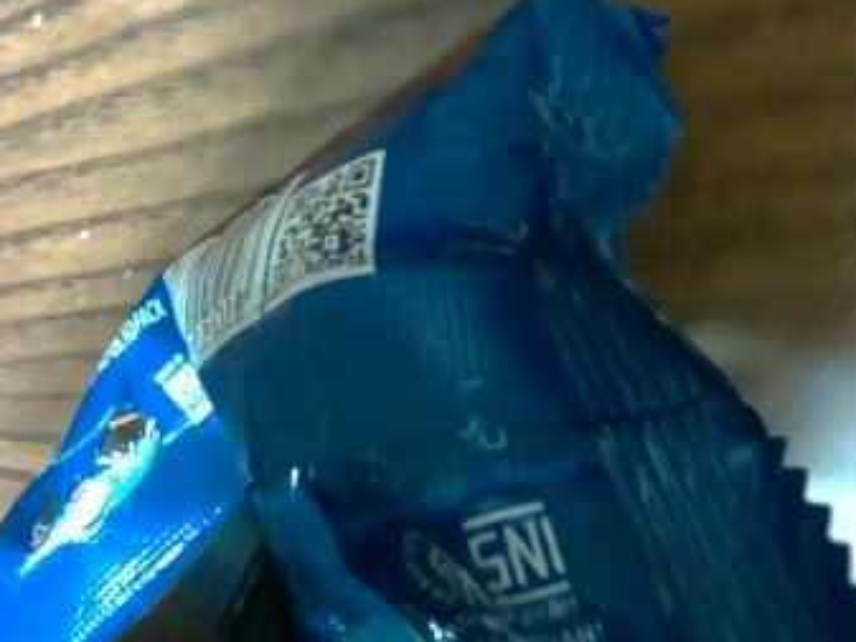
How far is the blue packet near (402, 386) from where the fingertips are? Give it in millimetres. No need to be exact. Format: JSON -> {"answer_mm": 33}
